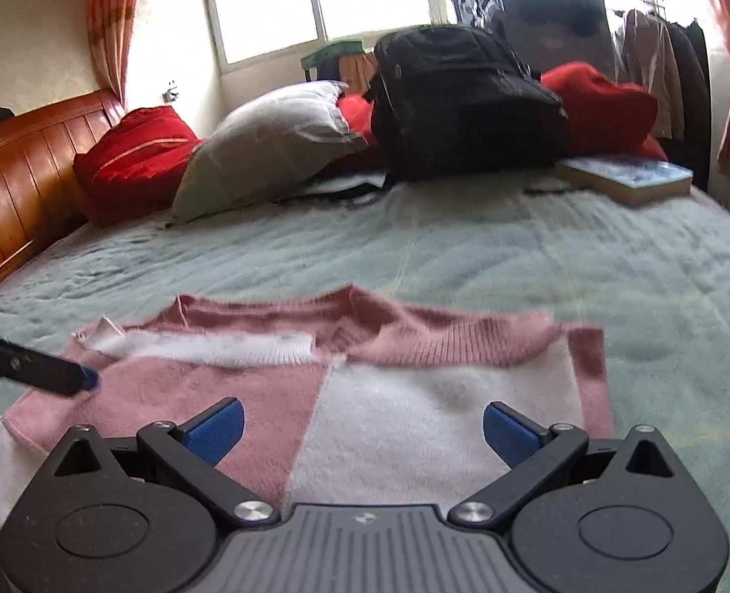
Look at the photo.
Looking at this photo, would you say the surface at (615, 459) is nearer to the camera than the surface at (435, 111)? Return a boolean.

true

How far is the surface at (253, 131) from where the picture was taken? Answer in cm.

approximately 72.7 centimeters

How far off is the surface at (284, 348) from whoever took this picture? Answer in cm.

approximately 25.4 centimeters

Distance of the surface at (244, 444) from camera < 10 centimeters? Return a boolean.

false

